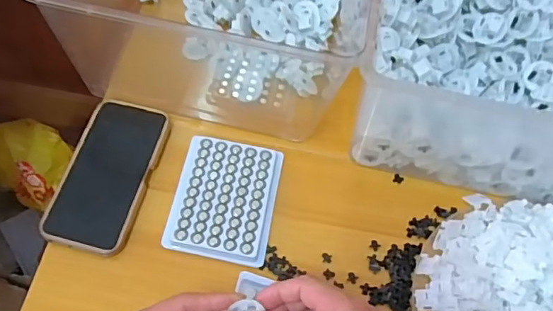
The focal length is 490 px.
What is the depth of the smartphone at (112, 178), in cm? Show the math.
Edge pixels: (134, 105), (76, 249)
Real size parallel to the image plane ≈ 15.7 cm
Size in the image = sqrt((134 - 76)^2 + (249 - 105)^2) = 155 px
Depth = focal length * real size / size in the image = 490 * 15.7 / 155 = 49.6 cm
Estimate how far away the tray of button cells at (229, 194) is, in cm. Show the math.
Edge pixels: (238, 142), (211, 259)
Real size parallel to the image plane ≈ 12.0 cm
Size in the image = sqrt((238 - 211)^2 + (259 - 142)^2) = 120 px
Depth = focal length * real size / size in the image = 490 * 12.0 / 120 = 49.0 cm
